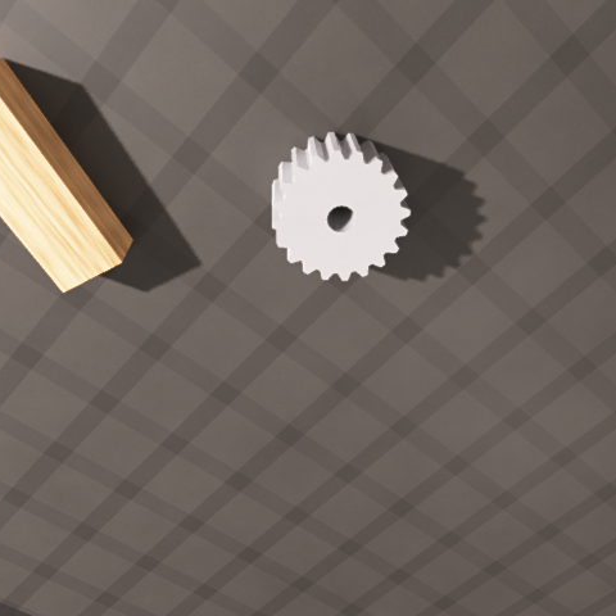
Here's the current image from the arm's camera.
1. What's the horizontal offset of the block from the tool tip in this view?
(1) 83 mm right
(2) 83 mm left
2
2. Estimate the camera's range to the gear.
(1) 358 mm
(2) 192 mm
2
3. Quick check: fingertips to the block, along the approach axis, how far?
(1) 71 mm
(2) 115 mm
2
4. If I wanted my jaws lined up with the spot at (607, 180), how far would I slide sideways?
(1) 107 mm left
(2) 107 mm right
2
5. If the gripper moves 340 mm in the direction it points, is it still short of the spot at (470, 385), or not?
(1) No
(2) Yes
1
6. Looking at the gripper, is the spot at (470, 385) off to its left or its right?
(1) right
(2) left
1
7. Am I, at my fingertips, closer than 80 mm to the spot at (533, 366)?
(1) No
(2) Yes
1
